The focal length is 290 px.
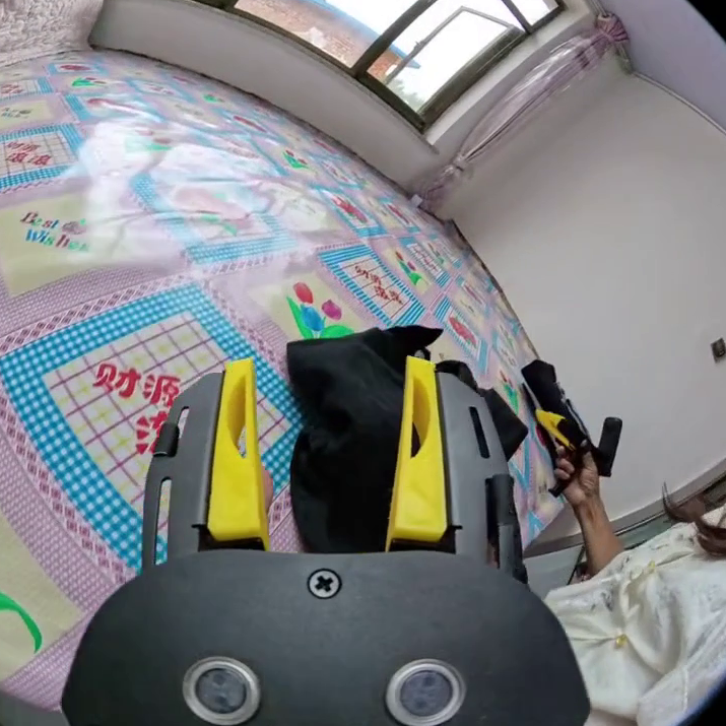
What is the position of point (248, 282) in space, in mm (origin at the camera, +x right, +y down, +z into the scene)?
(-173, -123, 404)

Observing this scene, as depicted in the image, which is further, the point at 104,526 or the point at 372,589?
the point at 104,526

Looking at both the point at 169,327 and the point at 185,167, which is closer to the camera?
the point at 169,327

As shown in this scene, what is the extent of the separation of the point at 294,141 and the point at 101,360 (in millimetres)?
1234

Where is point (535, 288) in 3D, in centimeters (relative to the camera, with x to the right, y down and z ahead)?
(112.5, -47.6, 165.2)

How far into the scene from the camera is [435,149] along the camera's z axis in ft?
5.50

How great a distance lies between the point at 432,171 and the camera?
1.81 meters

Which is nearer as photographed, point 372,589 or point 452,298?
point 372,589

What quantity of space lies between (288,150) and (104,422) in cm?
108.8

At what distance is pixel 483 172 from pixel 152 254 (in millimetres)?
2281

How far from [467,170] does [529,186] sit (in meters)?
0.47

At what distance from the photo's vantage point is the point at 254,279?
415mm

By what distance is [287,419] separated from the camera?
0.33 m

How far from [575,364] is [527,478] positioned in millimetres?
1082

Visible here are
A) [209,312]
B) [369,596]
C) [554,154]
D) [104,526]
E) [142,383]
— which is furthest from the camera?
[554,154]

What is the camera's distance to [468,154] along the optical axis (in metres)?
1.63

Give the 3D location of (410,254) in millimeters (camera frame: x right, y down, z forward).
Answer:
(181, -400, 1017)

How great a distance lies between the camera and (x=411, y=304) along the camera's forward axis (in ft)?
2.50

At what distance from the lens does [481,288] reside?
5.342 ft

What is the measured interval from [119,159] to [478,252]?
2.17 metres

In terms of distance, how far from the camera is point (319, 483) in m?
0.28

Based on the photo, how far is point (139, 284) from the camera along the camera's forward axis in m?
0.27

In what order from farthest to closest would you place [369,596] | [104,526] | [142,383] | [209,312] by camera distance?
[209,312] > [142,383] > [104,526] > [369,596]
